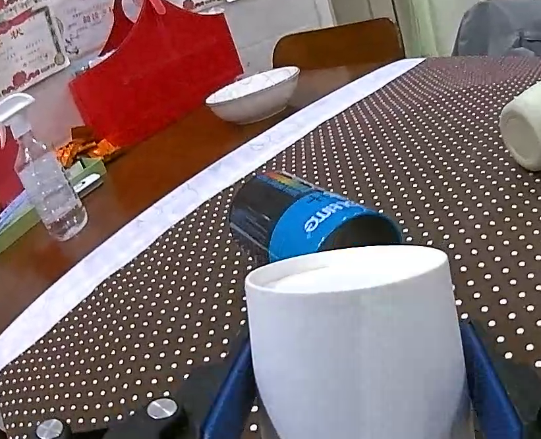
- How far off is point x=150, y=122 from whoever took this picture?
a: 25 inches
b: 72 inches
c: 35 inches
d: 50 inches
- c
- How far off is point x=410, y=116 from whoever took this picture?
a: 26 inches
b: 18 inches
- b
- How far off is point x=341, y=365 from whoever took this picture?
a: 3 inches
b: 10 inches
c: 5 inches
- a
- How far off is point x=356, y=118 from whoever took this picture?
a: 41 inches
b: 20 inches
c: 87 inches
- b
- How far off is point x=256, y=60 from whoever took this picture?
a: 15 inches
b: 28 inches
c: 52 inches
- c
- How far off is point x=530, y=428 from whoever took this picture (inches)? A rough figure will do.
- 2 inches
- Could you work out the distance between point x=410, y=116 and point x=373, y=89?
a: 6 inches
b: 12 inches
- a
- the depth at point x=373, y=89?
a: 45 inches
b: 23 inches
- b
